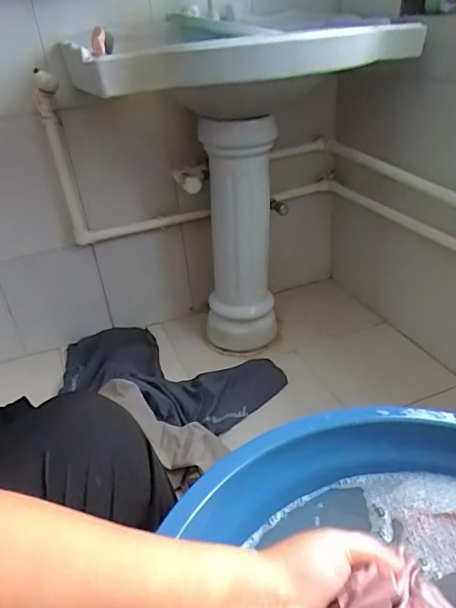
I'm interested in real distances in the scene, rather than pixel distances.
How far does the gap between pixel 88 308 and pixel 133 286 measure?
0.147 metres

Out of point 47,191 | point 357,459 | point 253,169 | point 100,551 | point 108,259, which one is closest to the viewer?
point 100,551

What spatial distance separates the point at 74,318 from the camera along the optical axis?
1.388 meters

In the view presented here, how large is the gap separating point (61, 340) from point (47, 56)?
0.744 m

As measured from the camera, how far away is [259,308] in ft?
4.223

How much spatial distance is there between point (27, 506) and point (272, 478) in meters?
0.265

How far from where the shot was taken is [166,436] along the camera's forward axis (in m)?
0.994

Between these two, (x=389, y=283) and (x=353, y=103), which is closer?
(x=353, y=103)

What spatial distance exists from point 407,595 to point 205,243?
1.111 metres

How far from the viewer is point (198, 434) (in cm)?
97.6

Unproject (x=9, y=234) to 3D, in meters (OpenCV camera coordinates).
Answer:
(-0.588, -0.187, 1.294)

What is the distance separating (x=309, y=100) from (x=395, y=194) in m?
0.428

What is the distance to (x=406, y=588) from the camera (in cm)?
30.9

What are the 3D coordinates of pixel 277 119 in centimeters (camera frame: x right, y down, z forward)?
(11.8, -44.1, 114.7)

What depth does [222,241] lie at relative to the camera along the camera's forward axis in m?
1.287

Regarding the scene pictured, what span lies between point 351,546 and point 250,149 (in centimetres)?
88.3

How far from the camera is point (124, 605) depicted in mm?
271

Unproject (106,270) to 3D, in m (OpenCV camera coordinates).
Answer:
(-0.346, -0.096, 1.369)

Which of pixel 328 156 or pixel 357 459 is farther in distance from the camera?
pixel 328 156

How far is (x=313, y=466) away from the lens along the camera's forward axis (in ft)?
1.689

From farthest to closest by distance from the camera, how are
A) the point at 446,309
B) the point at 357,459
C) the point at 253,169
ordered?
the point at 446,309 > the point at 253,169 > the point at 357,459

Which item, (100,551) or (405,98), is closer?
(100,551)

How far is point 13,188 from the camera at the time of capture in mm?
1179
